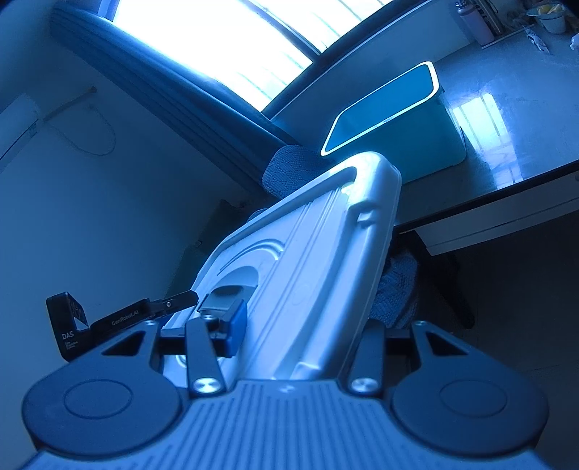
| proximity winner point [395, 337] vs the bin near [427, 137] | Point [395, 337] |
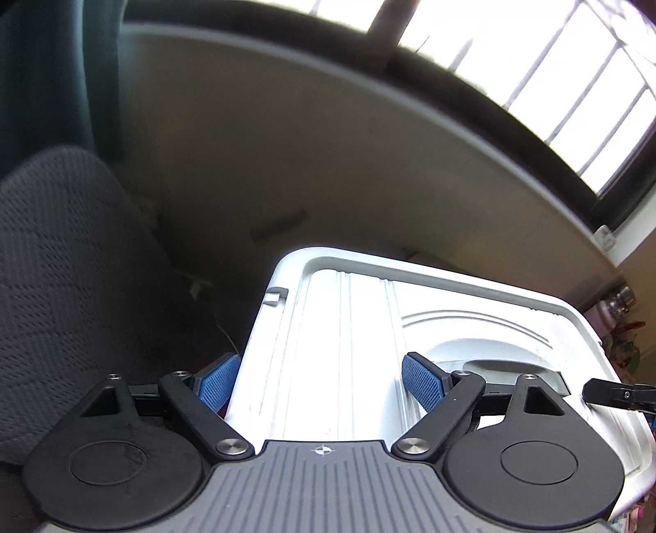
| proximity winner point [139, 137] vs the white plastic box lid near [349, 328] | The white plastic box lid near [349, 328] |
